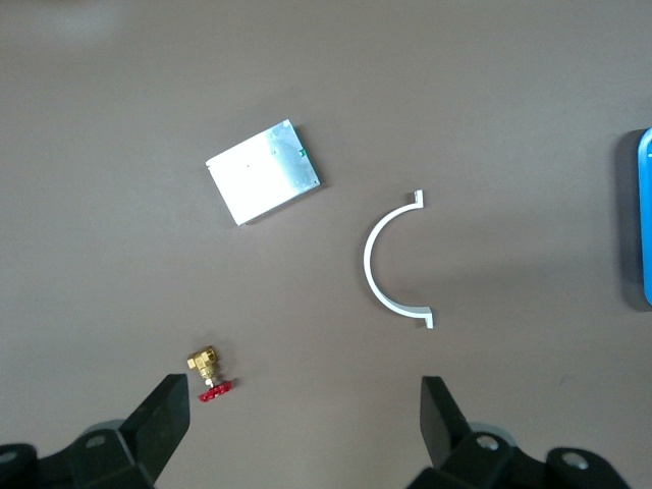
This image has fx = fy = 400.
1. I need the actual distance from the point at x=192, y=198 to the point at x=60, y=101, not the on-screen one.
241 mm
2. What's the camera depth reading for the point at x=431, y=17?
553 mm
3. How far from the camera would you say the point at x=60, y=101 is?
580 mm
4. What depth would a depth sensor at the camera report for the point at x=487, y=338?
595 mm
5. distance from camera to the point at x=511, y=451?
102 mm
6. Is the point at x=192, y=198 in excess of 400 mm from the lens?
yep
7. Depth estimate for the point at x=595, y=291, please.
583 mm
